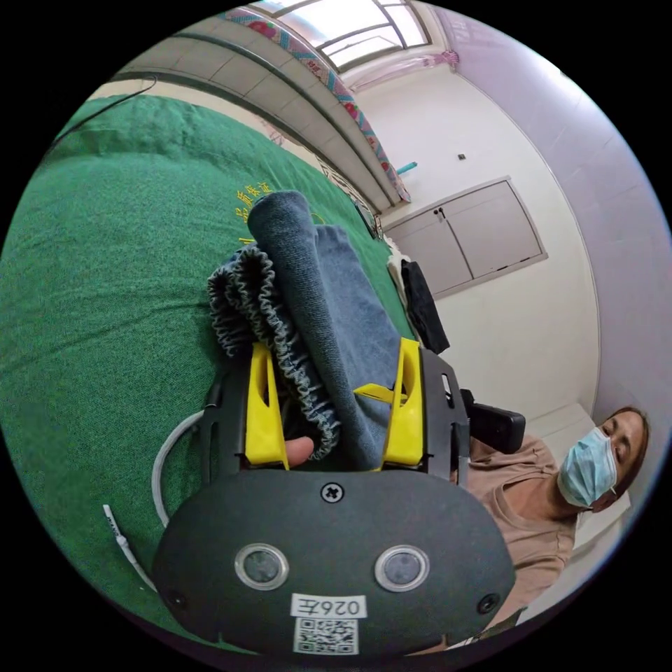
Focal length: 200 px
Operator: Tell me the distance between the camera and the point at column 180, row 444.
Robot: Somewhere near 96 millimetres.
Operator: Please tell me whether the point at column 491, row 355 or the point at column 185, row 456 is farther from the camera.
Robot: That would be the point at column 491, row 355.
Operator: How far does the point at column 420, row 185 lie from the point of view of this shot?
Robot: Estimated at 1890 millimetres.
